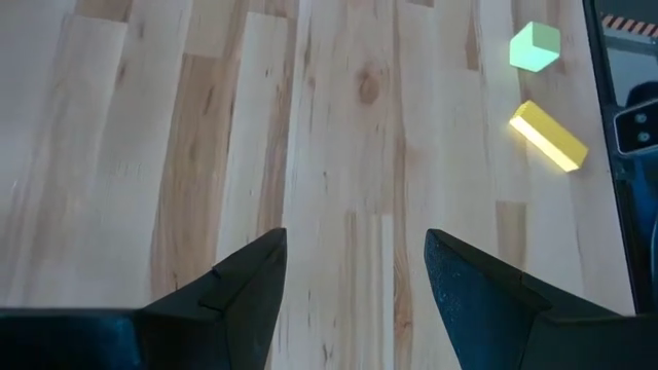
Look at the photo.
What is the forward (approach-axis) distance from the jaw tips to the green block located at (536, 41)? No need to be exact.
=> 24 cm.
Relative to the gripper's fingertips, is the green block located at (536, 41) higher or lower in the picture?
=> Higher.
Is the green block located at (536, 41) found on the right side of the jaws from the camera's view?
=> Yes.
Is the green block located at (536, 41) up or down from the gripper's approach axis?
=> Up.
